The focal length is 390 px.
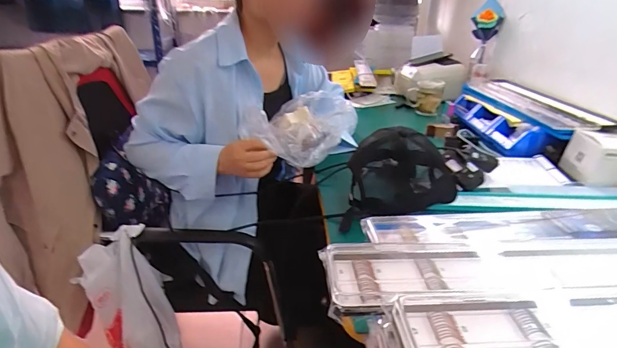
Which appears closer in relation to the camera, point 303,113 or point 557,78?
point 303,113

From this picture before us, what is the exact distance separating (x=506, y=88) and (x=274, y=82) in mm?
723

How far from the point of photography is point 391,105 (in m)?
1.507

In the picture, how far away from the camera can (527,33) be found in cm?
131.9

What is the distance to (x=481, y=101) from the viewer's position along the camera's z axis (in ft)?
3.849

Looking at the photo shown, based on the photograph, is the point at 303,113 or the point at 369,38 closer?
the point at 303,113

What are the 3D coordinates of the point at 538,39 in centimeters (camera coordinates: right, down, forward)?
(79.2, -46.4, 133.4)

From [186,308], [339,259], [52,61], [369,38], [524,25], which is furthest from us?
[369,38]

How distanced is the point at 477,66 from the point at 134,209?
121.5 centimetres

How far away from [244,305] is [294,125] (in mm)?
451

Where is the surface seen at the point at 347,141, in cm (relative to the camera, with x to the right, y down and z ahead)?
(10.0, -8.2, 99.5)

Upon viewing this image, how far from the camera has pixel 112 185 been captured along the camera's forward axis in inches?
33.10

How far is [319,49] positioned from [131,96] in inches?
37.84

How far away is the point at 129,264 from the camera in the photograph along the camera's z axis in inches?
33.01

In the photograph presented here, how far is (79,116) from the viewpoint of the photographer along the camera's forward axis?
0.827m

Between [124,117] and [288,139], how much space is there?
0.555 metres

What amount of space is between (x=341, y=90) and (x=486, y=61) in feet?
2.163

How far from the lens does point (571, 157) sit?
2.870 feet

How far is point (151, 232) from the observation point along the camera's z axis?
864mm

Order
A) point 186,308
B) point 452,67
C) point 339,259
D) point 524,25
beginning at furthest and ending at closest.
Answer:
point 452,67
point 524,25
point 186,308
point 339,259

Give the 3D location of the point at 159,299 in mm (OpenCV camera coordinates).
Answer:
(-333, 280, 864)

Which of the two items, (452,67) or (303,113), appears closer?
(303,113)

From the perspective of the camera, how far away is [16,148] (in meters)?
0.735
